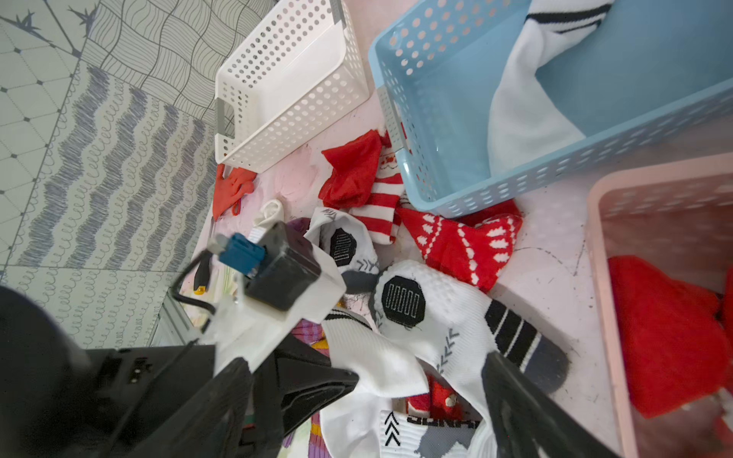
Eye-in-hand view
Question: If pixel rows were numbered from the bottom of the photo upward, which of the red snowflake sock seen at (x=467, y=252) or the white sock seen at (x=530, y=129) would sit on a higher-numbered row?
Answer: The white sock.

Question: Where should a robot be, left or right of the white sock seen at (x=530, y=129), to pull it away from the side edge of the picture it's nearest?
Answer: Left.

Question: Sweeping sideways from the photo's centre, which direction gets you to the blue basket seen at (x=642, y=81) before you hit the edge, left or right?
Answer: Right.

